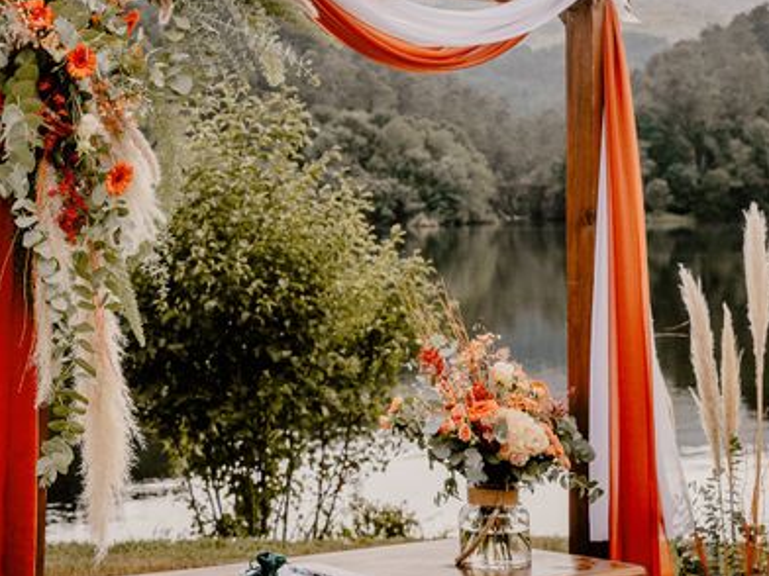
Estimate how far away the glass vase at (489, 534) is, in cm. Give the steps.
Endpoints: (493, 489), (493, 571)
Actual size ≈ 24.2 cm
Size in pixels = 571 - 489 = 82 px
Focal length ≈ 1370 px
Distance from the camera = focal length * actual size / size in pixels = 1370 * 24.2 / 82 = 404.3 cm
